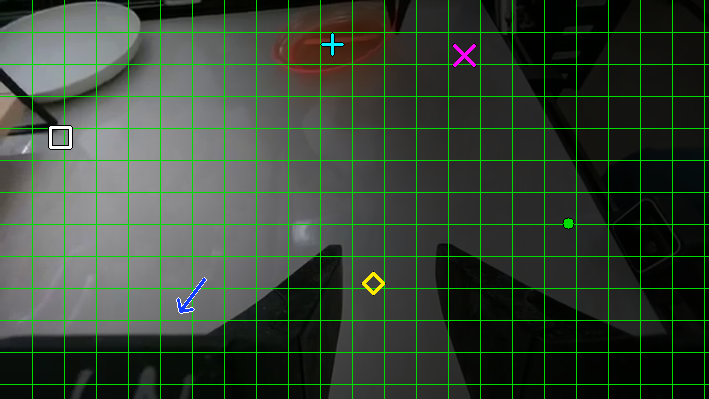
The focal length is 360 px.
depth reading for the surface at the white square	14.6 inches
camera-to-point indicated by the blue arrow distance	10.2 inches
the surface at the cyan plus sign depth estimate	17.3 inches
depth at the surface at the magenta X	16.3 inches
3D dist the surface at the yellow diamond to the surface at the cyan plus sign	12.3 inches
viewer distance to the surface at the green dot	11.1 inches
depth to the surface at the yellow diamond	10.4 inches
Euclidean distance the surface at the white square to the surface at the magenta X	17.6 inches
